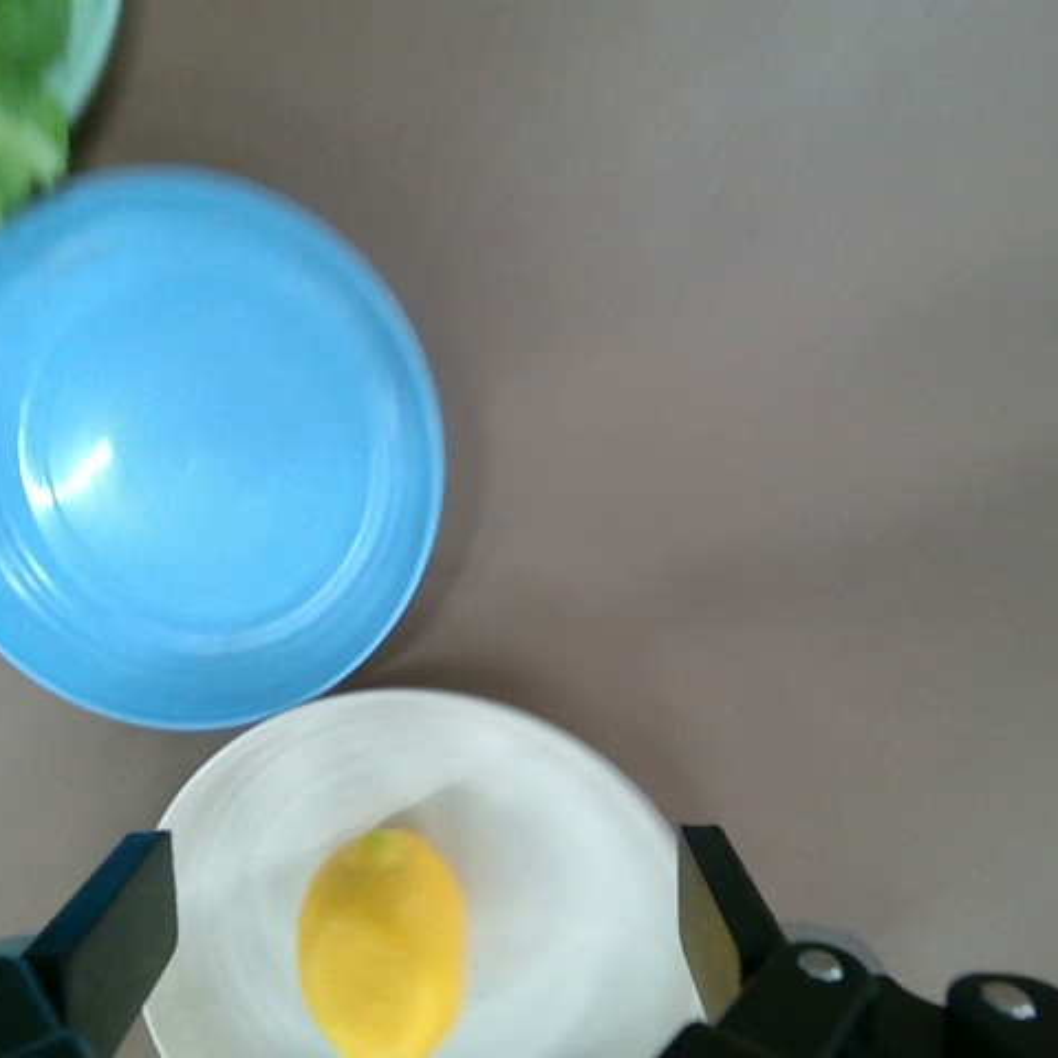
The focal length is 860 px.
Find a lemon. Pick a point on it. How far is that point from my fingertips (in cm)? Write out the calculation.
Where the fingertips would meet: at (427, 842), depth ~ 16.4 cm
Lemon: at (382, 931), depth ~ 29.0 cm
Forward = object depth - fingertip depth = 29.0 - 16.4 = 12.6 cm
Right of the fingertips ~ -2.4 cm
Down from the fingertips ~ 7.7 cm
Total distance = sqrt(forward**2 + right**2 + down**2) = sqrt(12.6**2 + (-2.4)**2 + 7.7**2) = 15.0 cm
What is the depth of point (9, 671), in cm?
34.9
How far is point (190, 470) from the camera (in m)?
0.32
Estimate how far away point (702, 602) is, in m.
0.32
